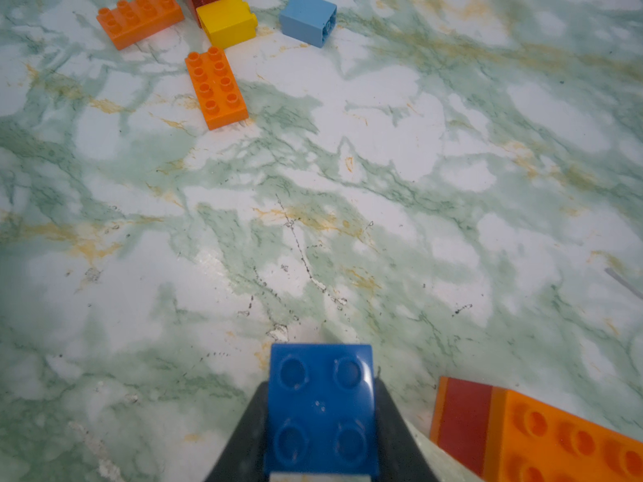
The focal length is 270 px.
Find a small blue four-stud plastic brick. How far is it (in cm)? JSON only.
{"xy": [308, 17], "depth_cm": 23.4}
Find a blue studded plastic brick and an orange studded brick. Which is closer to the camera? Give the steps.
Blue studded plastic brick: pixel (322, 400), depth ≈ 8.2 cm
Orange studded brick: pixel (220, 99), depth ≈ 20.9 cm
Comparison: 8.2 < 20.9
Closer: blue studded plastic brick
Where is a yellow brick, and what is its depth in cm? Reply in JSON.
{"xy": [229, 21], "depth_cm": 23.0}
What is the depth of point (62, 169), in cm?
19.5
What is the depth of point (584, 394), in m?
0.158
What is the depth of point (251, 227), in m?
0.185
